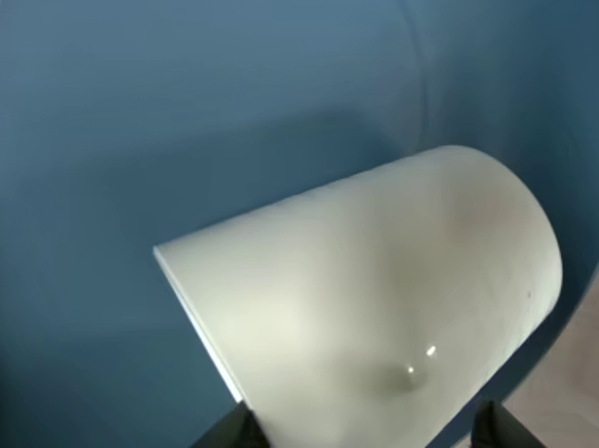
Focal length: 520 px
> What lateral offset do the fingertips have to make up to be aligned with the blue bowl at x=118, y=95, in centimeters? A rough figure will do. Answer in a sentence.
With respect to the gripper tips, the lateral displacement of the blue bowl at x=118, y=95 is 6 cm left.
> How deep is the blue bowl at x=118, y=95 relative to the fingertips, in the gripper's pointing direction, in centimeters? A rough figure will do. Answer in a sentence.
Along the gripper's pointing direction, the blue bowl at x=118, y=95 lies ahead of the fingertips by 6 cm.
